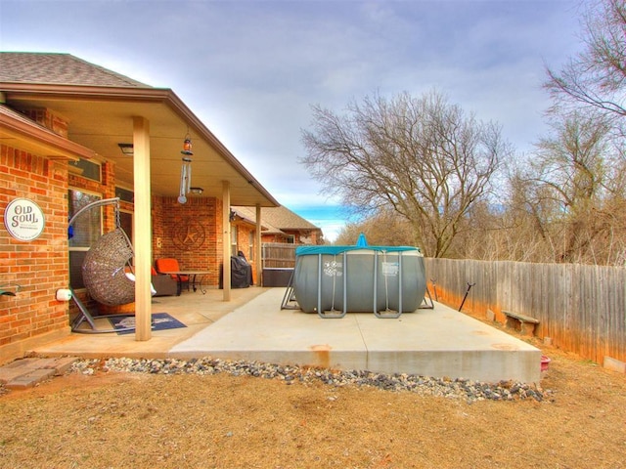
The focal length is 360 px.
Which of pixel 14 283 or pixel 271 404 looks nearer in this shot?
pixel 271 404

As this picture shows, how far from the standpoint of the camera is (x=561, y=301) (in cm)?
630

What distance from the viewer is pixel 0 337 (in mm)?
3598

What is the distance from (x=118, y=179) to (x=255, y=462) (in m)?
7.02

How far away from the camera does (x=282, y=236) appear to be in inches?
1070

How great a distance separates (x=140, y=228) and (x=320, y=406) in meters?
2.91

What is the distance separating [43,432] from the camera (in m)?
2.49

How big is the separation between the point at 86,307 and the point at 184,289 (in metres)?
4.07

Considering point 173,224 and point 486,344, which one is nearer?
point 486,344

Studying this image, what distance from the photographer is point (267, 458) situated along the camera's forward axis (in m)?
2.34

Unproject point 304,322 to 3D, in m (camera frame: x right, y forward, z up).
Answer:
(-0.12, 5.42, -1.33)

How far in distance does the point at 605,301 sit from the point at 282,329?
478 cm

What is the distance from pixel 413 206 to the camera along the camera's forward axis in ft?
53.5

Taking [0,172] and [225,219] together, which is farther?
[225,219]

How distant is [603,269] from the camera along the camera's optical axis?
213 inches

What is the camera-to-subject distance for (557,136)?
1065cm

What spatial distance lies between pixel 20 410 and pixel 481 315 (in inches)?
361

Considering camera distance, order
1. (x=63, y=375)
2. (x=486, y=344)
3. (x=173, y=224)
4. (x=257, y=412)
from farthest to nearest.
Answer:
(x=173, y=224), (x=486, y=344), (x=63, y=375), (x=257, y=412)

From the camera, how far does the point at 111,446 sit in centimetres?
236

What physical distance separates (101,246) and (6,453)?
3228 millimetres

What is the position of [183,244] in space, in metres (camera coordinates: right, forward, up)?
(-3.75, 10.43, -0.30)

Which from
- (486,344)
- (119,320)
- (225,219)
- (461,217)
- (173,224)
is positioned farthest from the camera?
(461,217)

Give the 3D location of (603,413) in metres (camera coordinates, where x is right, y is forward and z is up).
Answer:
(2.85, 3.52, -1.75)
